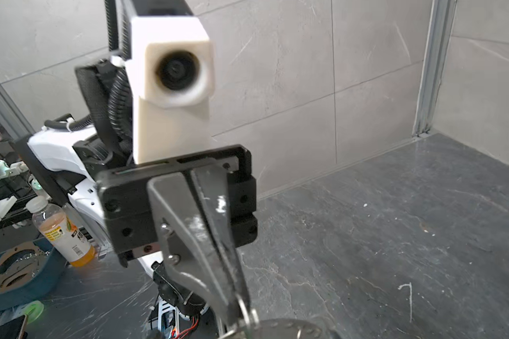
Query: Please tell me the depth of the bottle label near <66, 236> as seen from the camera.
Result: approx. 65.4 cm
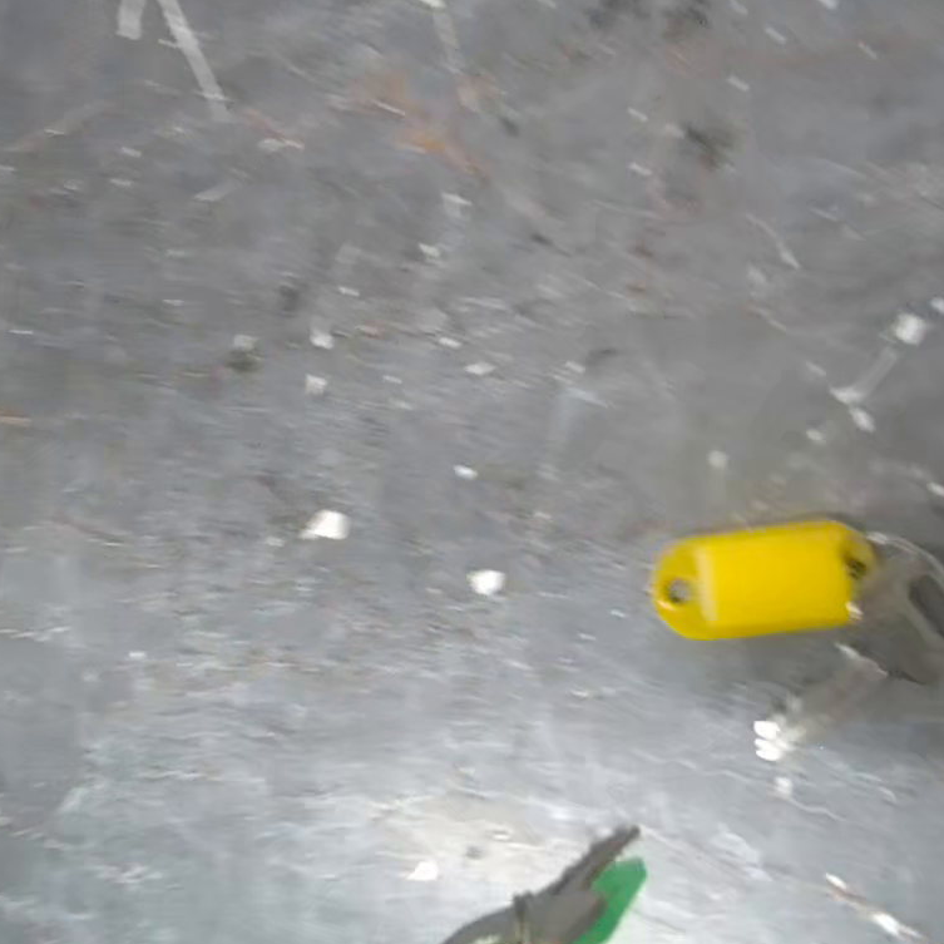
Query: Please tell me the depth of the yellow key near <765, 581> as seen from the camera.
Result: approx. 18.9 cm
